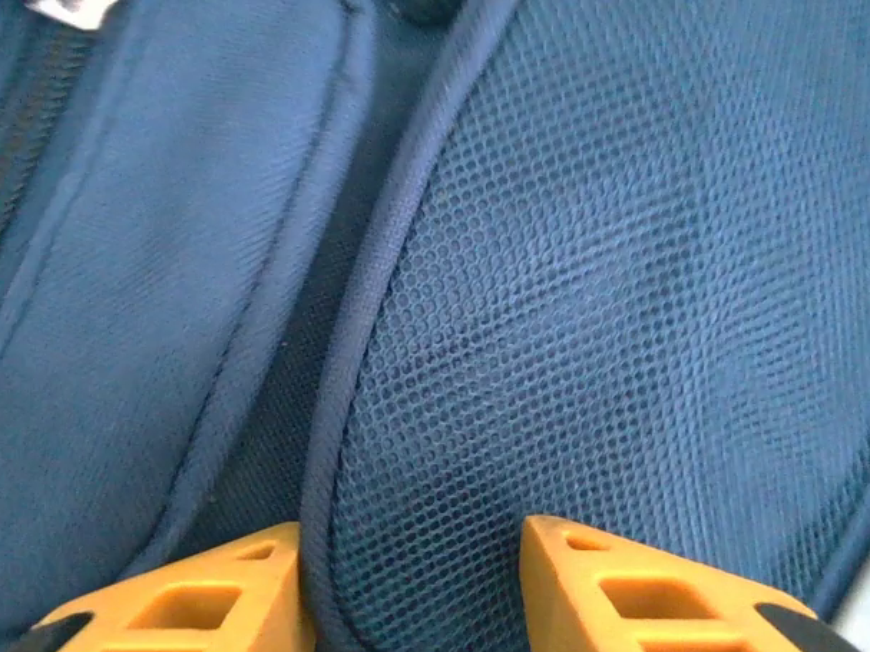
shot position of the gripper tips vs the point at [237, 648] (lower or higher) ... higher
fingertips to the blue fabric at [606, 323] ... 4.8 centimetres
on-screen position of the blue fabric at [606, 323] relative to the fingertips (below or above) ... above
